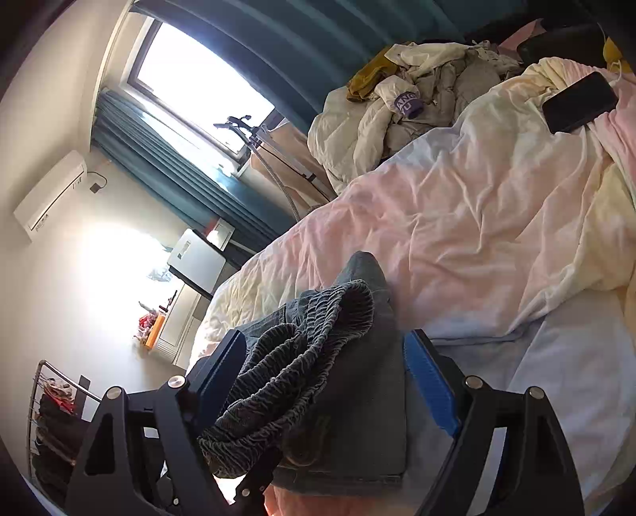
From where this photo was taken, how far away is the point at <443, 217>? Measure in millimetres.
It's 269mm away.
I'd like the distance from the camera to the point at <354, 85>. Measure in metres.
The depth is 0.745m.
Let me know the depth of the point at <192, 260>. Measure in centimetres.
The point at <192, 260> sits about 129.2cm away.
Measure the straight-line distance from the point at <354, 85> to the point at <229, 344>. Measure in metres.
Best guess: 0.994m.
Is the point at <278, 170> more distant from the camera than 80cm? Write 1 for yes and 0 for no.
1
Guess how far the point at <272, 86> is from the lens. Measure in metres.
Roughly 1.034m from the viewpoint.
